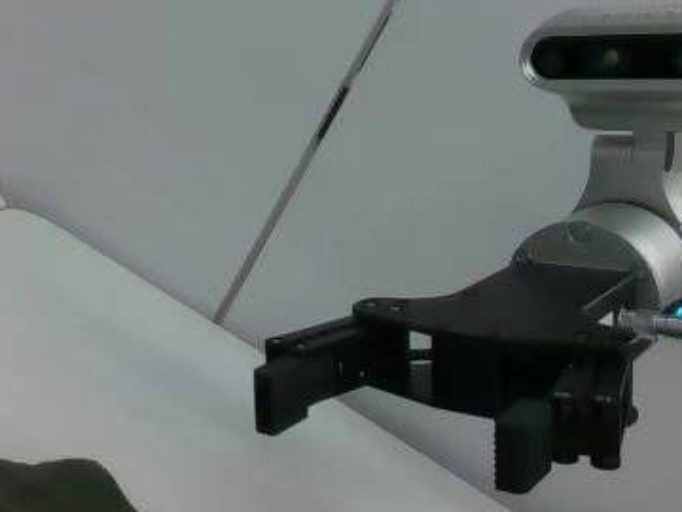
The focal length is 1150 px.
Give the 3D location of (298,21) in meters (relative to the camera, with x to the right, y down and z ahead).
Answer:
(-0.028, -0.156, 0.764)

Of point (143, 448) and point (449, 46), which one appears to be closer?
point (143, 448)

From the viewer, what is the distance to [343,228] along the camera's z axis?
78.0 cm

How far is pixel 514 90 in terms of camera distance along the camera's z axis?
2.449ft

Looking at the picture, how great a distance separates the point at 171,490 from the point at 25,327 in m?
0.142

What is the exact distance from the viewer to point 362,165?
0.771m

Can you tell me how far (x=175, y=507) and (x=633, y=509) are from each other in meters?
0.353

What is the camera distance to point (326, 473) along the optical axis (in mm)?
674

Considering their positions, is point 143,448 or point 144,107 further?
point 144,107

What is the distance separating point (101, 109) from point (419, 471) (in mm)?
327

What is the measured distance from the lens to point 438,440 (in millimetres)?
794

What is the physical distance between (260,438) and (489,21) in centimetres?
30.0

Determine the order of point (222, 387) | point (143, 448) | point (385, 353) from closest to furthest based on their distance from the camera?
1. point (385, 353)
2. point (143, 448)
3. point (222, 387)

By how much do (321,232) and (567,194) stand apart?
0.527 ft

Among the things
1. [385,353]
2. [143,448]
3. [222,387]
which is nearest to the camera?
[385,353]

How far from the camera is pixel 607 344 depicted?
36.2cm

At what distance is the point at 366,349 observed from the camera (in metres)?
0.408

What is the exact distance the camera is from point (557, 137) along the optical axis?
746 mm

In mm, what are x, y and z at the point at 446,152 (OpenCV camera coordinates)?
(68, -68, 760)

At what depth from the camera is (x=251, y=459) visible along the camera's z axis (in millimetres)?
635

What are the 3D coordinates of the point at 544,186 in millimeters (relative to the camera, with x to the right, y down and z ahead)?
(129, -45, 752)

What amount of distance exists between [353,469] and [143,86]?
0.298 meters

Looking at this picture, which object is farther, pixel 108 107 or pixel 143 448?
pixel 108 107
